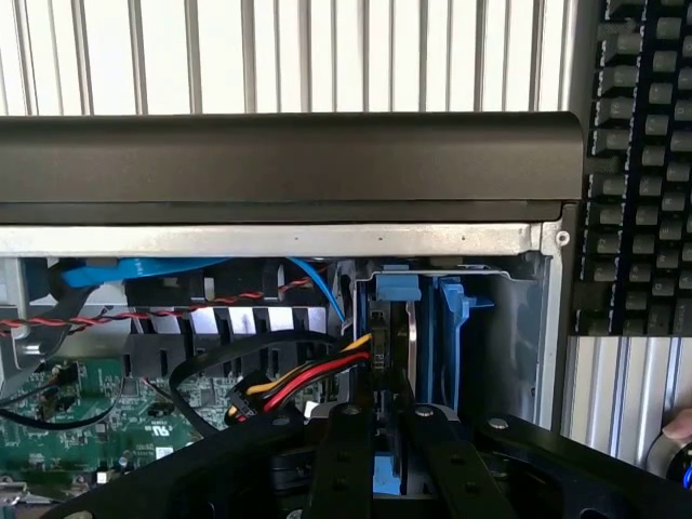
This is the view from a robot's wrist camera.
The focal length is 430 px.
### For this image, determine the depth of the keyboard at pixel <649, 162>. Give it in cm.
27.1 cm

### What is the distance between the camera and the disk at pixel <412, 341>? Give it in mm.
170 mm

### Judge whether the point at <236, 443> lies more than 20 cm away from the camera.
no

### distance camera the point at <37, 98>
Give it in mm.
308 mm

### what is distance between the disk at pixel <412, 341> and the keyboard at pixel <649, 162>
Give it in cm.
21.9 cm

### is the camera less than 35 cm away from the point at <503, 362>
yes

